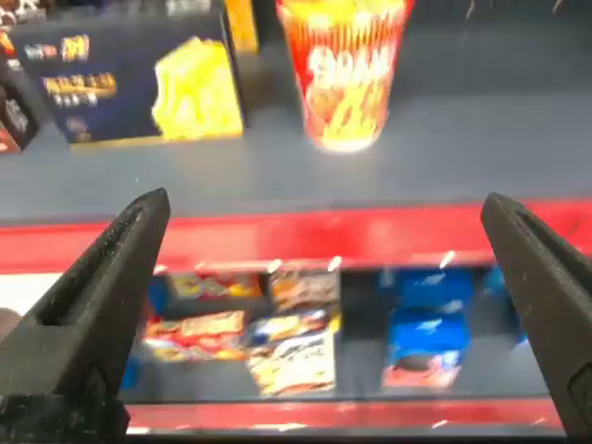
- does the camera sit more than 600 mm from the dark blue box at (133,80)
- No.
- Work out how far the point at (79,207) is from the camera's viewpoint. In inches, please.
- 11.8 in.
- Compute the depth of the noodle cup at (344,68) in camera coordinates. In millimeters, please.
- 266 mm.
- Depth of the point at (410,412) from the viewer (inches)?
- 22.5 in.
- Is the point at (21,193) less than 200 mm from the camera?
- No.
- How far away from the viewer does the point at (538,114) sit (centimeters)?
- 32.8 cm.
